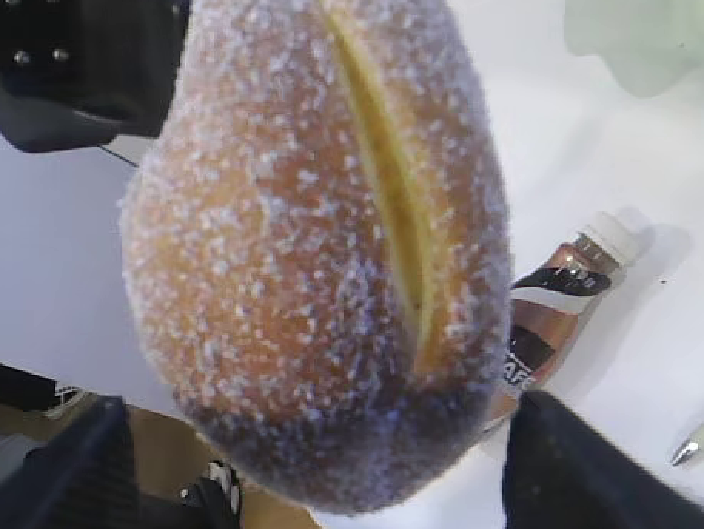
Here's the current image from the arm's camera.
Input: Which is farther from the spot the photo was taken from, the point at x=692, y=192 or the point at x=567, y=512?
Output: point at x=692, y=192
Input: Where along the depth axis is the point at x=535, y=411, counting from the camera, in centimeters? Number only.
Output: 10.9
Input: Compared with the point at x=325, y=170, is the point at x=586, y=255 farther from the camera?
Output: yes
